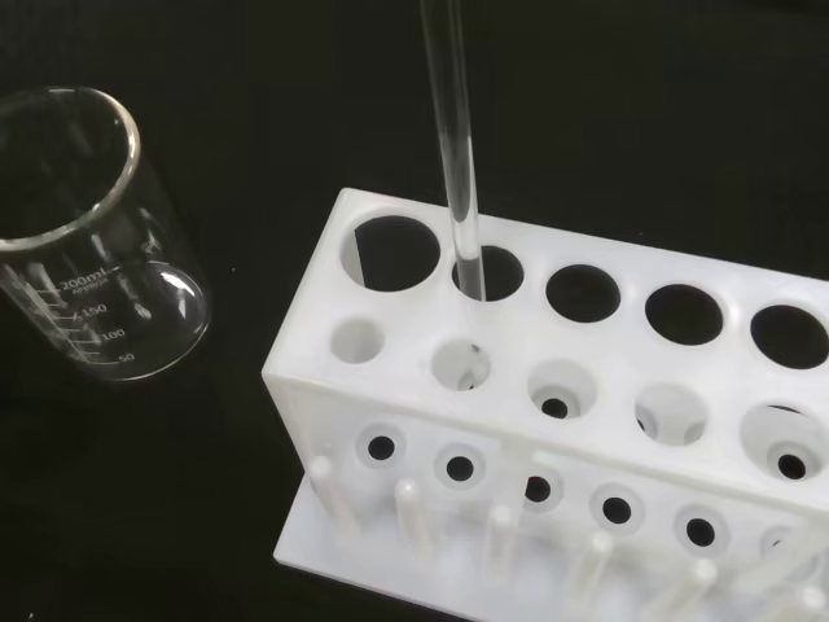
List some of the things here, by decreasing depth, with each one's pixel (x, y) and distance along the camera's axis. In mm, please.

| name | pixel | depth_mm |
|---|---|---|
| glass beaker | [93, 252] | 251 |
| white test tube rack | [626, 432] | 205 |

